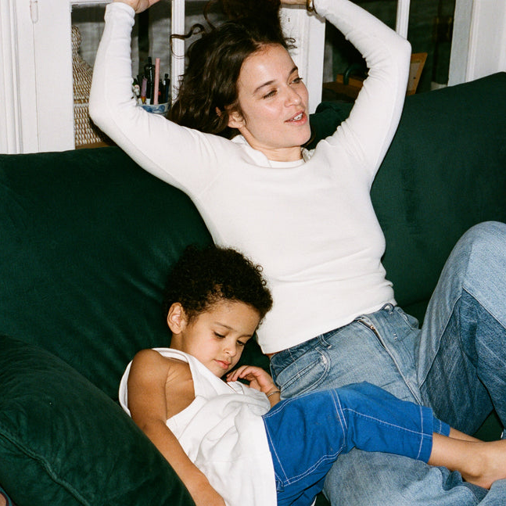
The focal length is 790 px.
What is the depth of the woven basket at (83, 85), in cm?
190.4
